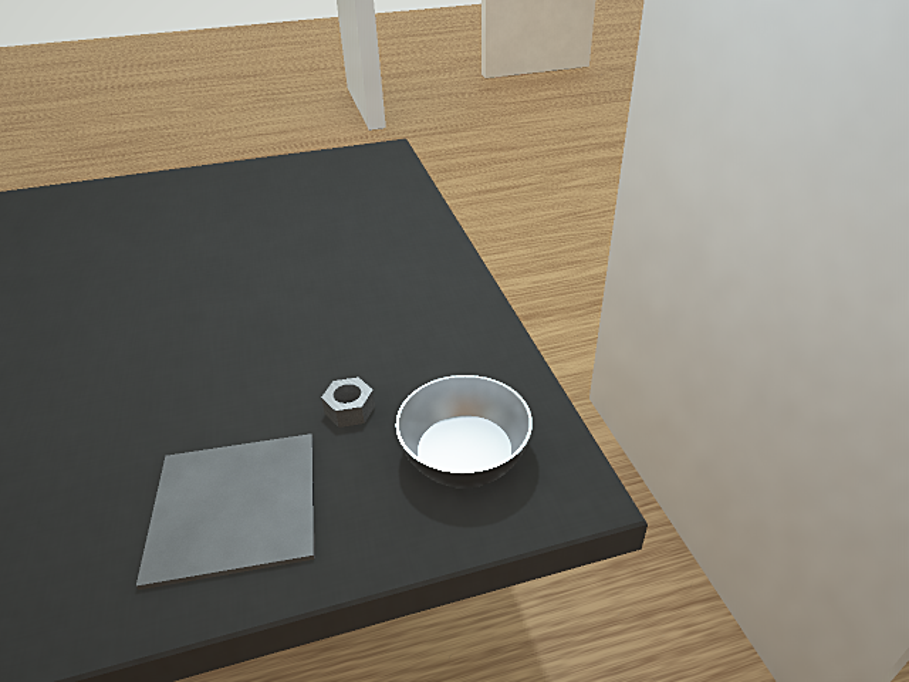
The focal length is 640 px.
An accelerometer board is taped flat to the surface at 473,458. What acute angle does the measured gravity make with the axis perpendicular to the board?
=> Approximately 0 deg
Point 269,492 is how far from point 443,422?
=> Approximately 127 mm
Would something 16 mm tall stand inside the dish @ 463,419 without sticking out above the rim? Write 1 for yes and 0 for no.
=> 1
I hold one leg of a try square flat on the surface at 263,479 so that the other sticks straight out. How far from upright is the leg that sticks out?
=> Approximately 0 deg
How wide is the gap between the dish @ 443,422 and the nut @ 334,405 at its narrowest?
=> Approximately 34 mm
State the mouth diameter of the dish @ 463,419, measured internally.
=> Approximately 85 mm
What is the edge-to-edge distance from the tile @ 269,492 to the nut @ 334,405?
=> Approximately 19 mm
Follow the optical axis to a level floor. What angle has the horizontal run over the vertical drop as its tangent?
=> Approximately 52 deg
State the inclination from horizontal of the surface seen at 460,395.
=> Approximately 67 deg
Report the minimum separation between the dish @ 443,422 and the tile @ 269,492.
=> Approximately 61 mm
